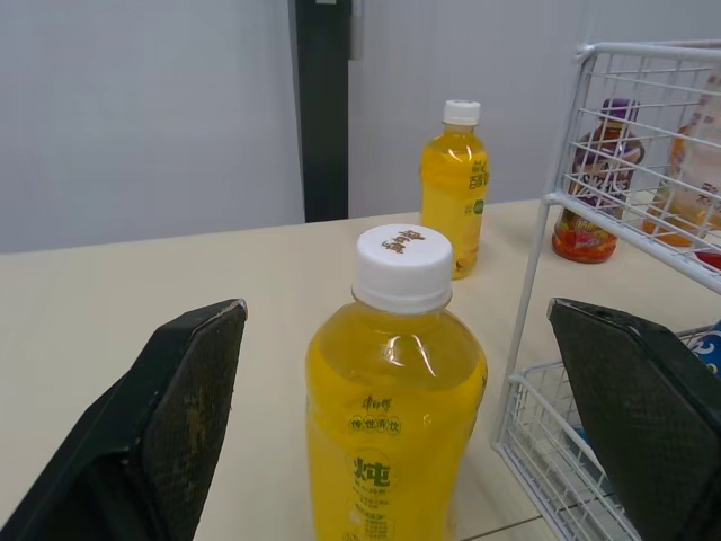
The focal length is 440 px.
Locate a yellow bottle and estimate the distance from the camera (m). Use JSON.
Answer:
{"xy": [394, 417], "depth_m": 0.132}

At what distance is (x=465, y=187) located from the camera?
384 millimetres

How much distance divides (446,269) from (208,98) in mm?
538

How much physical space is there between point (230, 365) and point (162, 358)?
0.076 feet

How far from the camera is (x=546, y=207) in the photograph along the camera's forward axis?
193 millimetres

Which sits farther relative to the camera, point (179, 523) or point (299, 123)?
point (299, 123)

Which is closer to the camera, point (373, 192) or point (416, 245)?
point (416, 245)

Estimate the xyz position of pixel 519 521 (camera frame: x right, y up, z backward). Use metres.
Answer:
(0.081, -0.128, -0.225)

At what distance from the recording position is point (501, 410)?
0.246m

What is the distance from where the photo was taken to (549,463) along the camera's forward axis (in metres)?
0.246

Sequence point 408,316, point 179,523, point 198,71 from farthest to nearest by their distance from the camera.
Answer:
1. point 198,71
2. point 408,316
3. point 179,523

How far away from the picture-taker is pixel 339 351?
141mm

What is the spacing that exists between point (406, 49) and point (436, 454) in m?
0.602

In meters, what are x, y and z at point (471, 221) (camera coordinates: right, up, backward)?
(0.100, 0.045, -0.403)

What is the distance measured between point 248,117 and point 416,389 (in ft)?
1.792

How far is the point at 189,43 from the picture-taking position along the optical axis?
53.1 centimetres

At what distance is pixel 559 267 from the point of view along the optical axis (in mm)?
451

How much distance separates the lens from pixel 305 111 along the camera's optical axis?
58.7 cm
